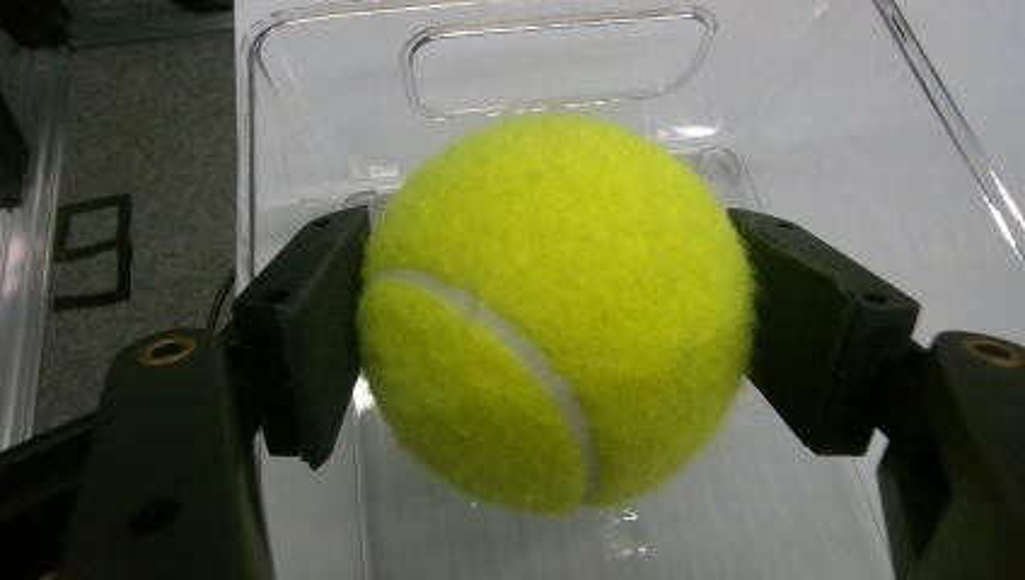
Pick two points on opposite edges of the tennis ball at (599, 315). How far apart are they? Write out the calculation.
Physical size ≈ 6.7 cm
Endpoints: (358, 315), (753, 315)
Size in pixels = 753 - 358 = 395 px
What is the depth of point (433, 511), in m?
0.152
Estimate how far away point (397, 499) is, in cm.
15.3
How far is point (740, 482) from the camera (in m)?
0.159
